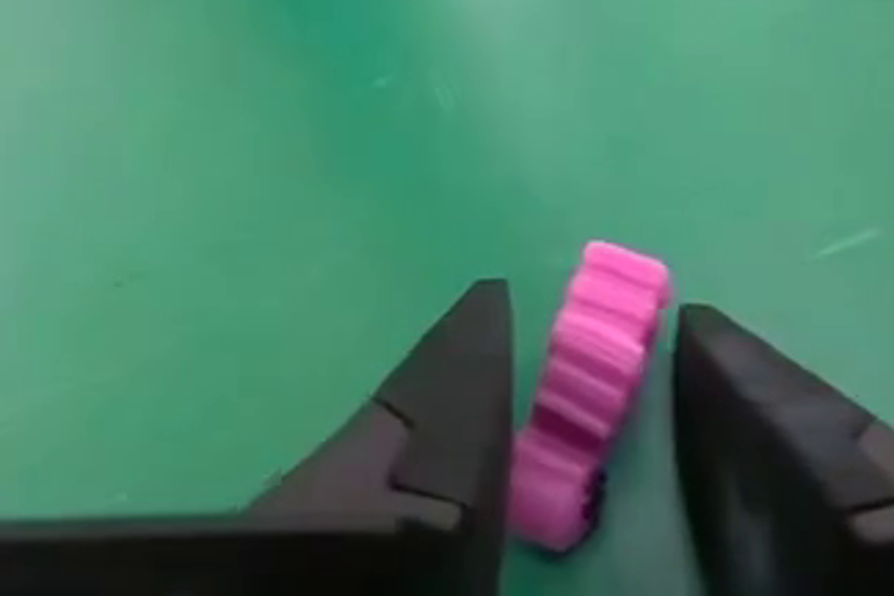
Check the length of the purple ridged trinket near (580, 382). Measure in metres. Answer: 0.033 metres
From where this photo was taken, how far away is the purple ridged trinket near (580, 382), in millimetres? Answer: 95 millimetres
